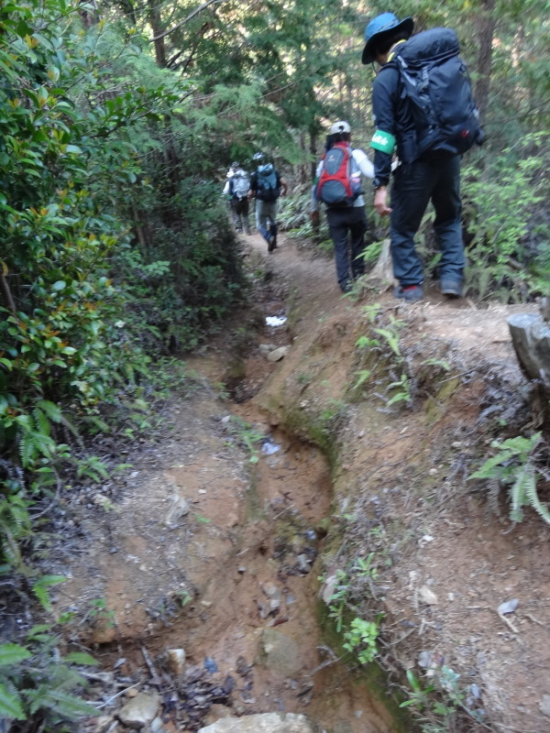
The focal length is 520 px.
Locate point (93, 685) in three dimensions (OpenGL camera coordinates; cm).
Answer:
(-129, -227, -368)

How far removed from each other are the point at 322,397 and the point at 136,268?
2.93m

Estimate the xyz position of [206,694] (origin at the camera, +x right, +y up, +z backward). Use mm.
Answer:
(-528, -2534, -3996)

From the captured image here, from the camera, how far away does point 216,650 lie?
14.1 ft

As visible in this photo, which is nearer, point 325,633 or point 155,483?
point 325,633

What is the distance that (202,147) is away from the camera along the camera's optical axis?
7262mm

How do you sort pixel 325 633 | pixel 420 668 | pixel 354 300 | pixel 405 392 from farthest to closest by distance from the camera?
pixel 354 300, pixel 405 392, pixel 325 633, pixel 420 668

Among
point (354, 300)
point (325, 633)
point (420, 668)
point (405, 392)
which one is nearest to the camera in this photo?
point (420, 668)

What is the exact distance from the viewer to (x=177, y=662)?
4.08 m

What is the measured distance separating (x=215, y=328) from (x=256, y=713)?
5.26 m

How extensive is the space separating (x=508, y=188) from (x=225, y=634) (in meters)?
5.24

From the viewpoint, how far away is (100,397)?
456 cm

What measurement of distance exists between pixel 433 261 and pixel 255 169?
4.06 m

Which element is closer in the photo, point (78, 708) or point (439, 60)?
point (78, 708)

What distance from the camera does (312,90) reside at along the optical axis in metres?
7.81

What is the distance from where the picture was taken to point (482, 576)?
125 inches

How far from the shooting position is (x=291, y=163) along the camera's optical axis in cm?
764

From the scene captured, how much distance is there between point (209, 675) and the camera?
412 cm

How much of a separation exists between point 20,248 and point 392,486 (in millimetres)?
3247

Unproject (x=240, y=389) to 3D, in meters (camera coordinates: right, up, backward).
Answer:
(-0.49, -0.33, -7.35)

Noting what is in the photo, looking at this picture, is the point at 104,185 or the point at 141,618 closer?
the point at 141,618

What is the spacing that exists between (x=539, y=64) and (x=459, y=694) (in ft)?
20.9

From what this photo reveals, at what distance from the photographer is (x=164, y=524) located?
182 inches
